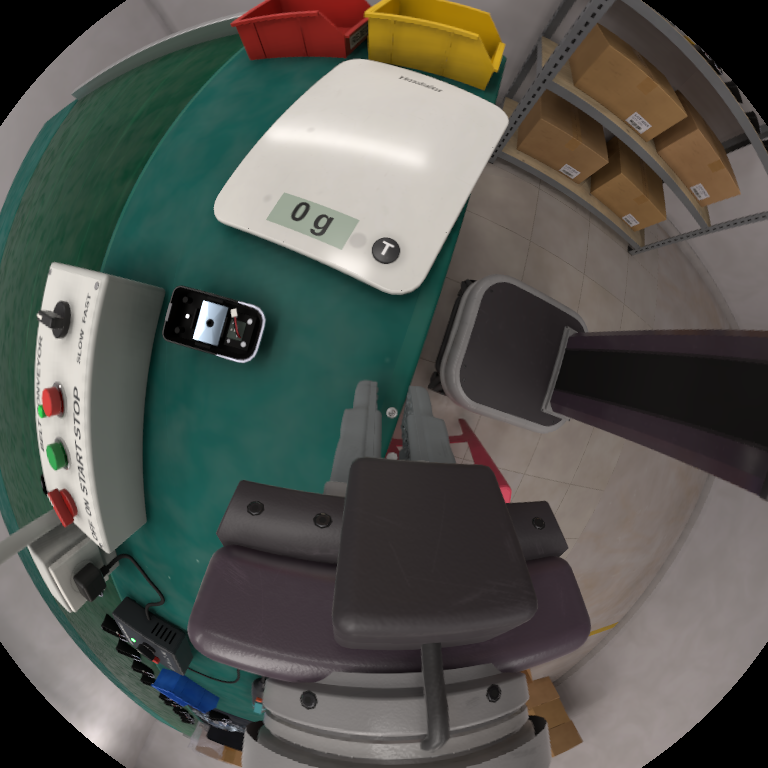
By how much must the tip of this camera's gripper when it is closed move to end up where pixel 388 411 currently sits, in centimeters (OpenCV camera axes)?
(0.0, 0.7, 2.5)

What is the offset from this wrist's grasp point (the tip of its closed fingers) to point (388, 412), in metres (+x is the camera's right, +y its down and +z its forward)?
(0.000, 0.007, 0.025)

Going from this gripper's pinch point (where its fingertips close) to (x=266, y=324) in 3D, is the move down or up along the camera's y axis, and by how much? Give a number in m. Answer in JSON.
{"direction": "up", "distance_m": 0.053}

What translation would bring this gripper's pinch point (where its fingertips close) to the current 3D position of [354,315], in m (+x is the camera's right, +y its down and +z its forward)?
(-0.023, -0.058, 0.025)

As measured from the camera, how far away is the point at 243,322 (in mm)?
168

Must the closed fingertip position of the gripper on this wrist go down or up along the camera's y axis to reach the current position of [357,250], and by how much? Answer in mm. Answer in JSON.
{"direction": "up", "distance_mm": 95}

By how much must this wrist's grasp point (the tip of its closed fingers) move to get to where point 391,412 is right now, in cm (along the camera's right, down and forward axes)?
(0.2, 0.7, 2.4)

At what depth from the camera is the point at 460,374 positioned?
70.3 cm

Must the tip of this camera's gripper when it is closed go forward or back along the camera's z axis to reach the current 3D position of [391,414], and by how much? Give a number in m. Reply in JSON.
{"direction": "forward", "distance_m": 0.025}

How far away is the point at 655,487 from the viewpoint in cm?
110.1

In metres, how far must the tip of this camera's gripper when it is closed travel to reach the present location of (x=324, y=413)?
0.056

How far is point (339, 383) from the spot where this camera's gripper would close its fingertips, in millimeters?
47

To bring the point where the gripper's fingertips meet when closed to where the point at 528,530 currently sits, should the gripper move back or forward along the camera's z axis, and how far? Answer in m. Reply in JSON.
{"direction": "back", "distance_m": 0.094}

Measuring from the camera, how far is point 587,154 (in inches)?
23.03

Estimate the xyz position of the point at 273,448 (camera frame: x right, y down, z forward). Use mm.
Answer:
(-82, 48, 192)

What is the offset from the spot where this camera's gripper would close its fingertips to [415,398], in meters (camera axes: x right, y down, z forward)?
(0.013, -0.004, -0.018)

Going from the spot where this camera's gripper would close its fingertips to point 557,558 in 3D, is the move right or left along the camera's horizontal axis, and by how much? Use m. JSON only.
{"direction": "right", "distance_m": 0.044}
